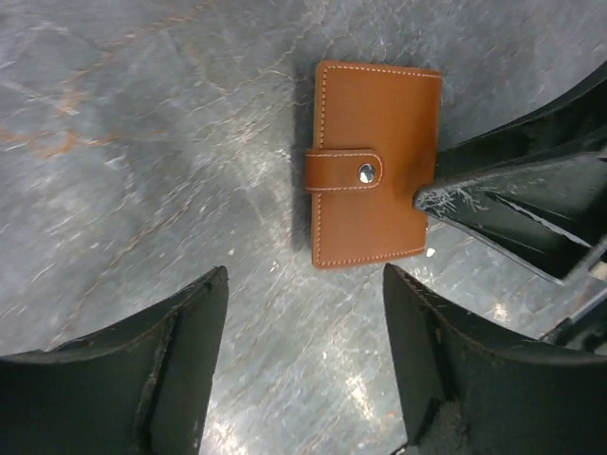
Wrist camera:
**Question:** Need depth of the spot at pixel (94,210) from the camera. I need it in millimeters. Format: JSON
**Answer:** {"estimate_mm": 163}

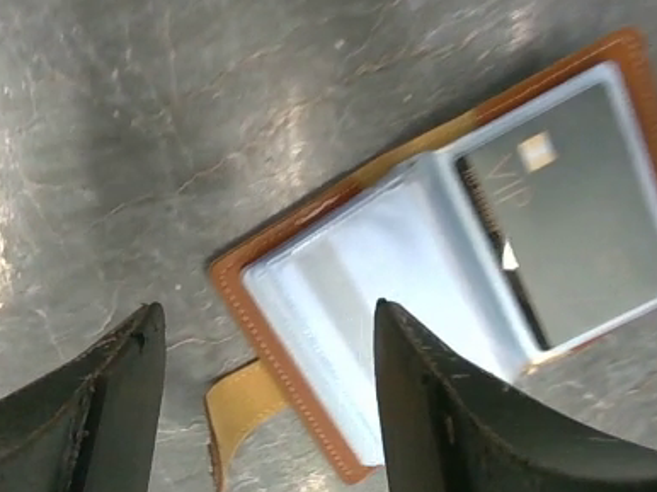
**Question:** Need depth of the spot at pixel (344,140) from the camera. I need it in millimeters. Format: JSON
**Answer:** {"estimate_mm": 217}

